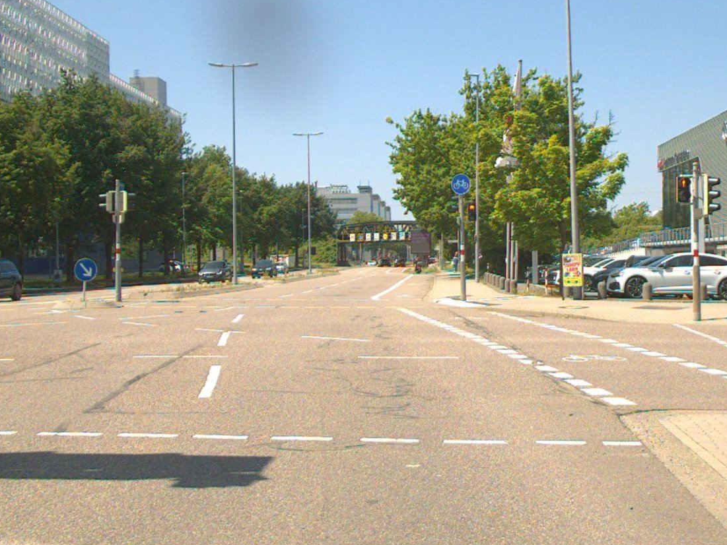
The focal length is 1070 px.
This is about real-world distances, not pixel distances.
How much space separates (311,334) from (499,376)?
279 inches

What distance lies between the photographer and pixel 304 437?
340 inches

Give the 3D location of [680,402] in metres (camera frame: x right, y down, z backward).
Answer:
(3.12, 1.23, -10.33)

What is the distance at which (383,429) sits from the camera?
893cm

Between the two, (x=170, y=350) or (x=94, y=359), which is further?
(x=170, y=350)

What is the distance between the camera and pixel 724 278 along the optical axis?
104 ft

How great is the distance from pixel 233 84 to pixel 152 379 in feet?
133

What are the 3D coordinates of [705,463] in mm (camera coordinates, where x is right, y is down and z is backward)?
(2407, 1289, -7373)

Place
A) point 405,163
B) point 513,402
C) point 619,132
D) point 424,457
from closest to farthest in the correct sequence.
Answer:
point 424,457 < point 513,402 < point 619,132 < point 405,163

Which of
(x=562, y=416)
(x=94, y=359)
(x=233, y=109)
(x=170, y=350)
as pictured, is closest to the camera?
(x=562, y=416)

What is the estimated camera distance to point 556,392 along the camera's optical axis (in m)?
11.2

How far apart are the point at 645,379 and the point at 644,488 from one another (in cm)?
558

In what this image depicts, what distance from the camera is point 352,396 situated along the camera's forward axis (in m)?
11.1

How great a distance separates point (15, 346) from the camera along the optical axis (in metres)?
17.4

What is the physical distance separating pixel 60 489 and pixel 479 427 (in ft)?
11.9

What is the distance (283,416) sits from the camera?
9710 mm

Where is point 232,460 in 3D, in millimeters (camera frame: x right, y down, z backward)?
(-924, 1270, -7723)

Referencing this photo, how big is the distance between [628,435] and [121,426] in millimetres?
4243

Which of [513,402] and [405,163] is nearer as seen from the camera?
[513,402]

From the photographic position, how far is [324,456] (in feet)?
25.8

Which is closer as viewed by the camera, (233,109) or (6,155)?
(233,109)

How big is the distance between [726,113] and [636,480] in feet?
248

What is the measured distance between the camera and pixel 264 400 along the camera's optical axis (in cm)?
1082
